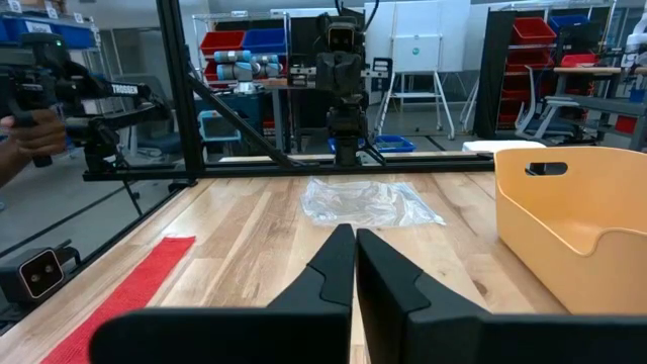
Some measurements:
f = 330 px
Input: i need the depth for point (451,90)
Answer in m.
Output: I'd estimate 4.80 metres.
Input: i need the depth for point (32,26)
Answer in m.
Output: I'd estimate 3.02 metres.
Input: i need the depth for point (217,33)
Answer in m.
Output: I'd estimate 4.08 metres.
